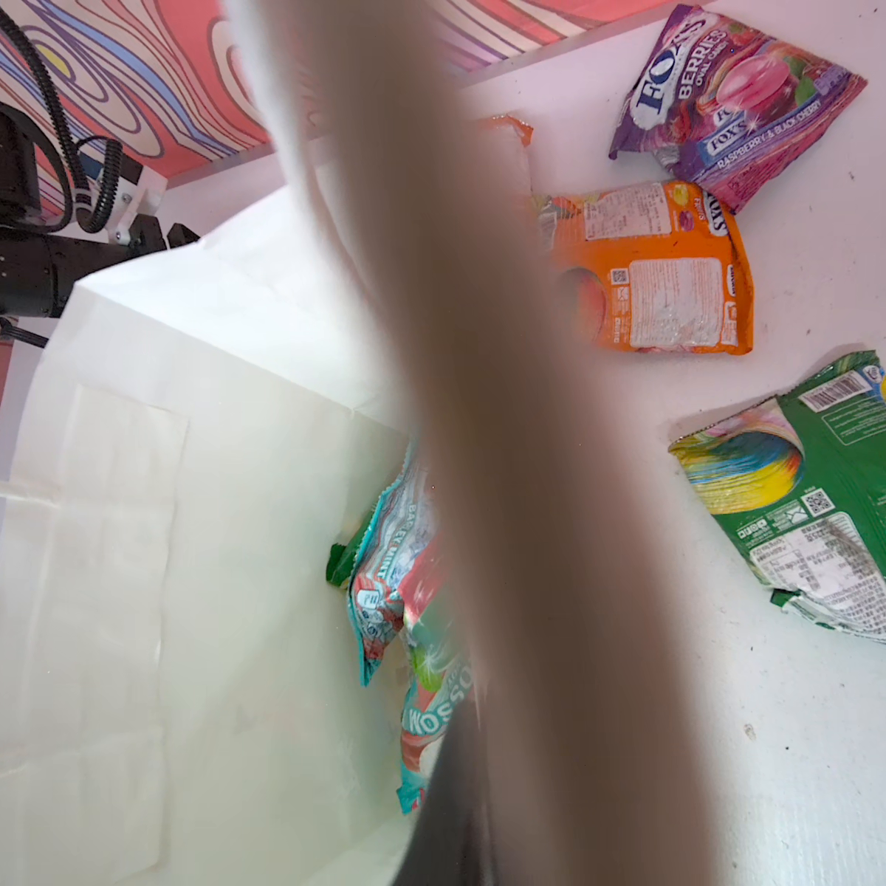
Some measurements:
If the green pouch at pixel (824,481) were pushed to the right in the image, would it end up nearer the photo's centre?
no
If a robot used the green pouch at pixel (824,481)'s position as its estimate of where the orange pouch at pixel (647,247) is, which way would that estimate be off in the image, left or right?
right
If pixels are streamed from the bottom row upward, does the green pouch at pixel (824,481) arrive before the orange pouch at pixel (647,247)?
yes
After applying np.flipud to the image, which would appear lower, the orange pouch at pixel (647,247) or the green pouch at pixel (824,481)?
the orange pouch
